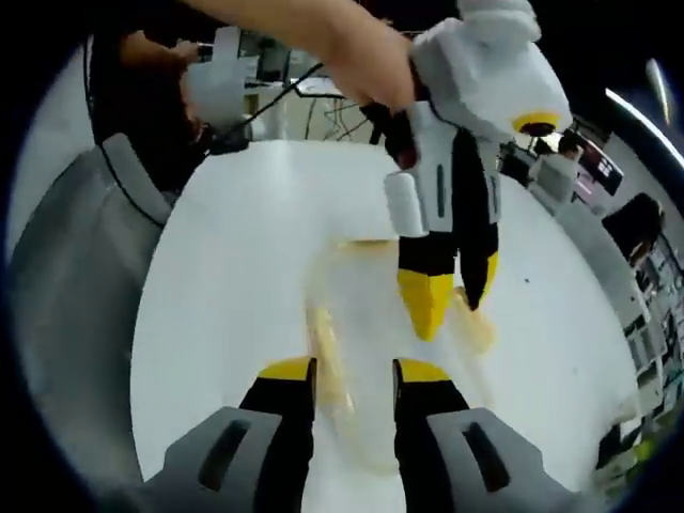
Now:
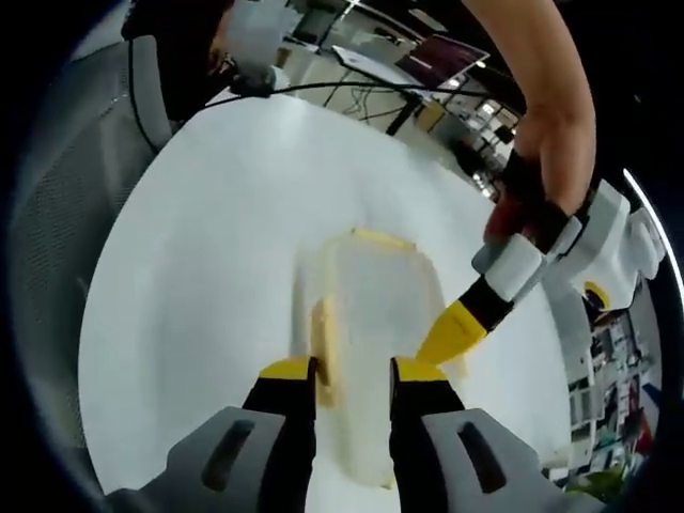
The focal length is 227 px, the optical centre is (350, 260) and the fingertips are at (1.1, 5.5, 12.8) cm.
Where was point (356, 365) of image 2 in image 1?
[362, 366]
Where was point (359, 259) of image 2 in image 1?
[352, 268]
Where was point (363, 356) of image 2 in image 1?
[366, 357]
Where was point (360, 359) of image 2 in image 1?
[365, 360]
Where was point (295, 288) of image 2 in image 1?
[307, 311]
